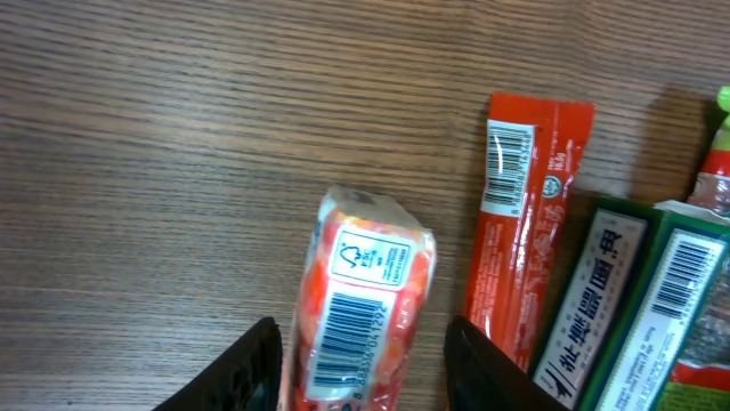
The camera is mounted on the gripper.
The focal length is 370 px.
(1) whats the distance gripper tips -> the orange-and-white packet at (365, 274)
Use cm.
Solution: 2.1 cm
